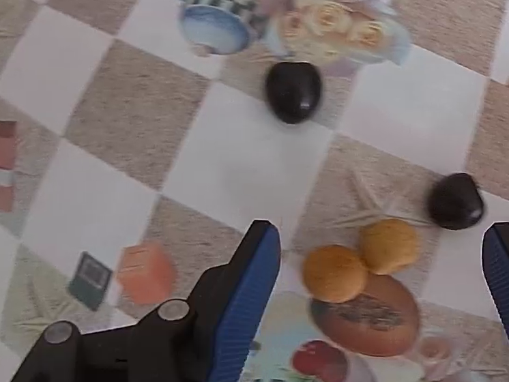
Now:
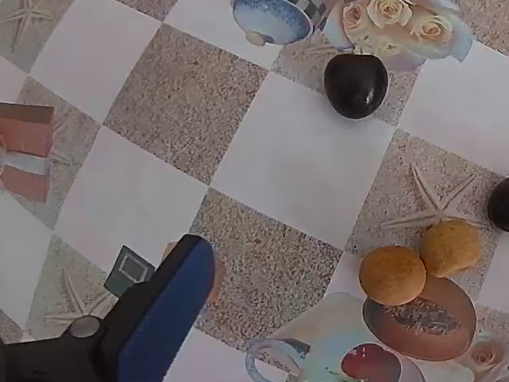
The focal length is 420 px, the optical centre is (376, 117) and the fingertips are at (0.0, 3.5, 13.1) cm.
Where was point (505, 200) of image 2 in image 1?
[444, 198]
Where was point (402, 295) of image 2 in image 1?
[342, 292]
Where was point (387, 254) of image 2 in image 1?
[327, 253]
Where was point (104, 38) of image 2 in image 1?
[61, 54]
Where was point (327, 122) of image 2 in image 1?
[268, 128]
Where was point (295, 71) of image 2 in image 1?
[238, 80]
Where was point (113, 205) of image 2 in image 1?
[74, 214]
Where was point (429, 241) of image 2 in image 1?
[367, 240]
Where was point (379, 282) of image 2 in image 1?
[319, 279]
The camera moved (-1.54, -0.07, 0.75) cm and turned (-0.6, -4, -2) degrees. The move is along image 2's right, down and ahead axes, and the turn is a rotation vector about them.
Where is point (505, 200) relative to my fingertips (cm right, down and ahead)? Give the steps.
In image 1: (444, 198)
Lens distortion: too large to triangulate
Depth by eye ~ 17.7 cm
Right of the camera ~ 5.7 cm
Down from the camera ~ 3.6 cm
From the fingertips = (right, down, depth) - fingertips = (5.7, 3.6, 17.7) - (0.0, 3.5, 13.1) = (5.7, 0.1, 4.6) cm
If I closed now, would that point be between the fingertips? no
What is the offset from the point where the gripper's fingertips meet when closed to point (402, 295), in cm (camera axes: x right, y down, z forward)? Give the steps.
In image 1: (342, 292)
Lens distortion: too large to triangulate
Depth by eye ~ 15.7 cm
Right of the camera ~ 1.0 cm
Down from the camera ~ 7.1 cm
From the fingertips = (right, down, depth) - fingertips = (1.0, 7.1, 15.7) - (0.0, 3.5, 13.1) = (1.0, 3.6, 2.6) cm
If I closed now, would that point be between the fingertips? no
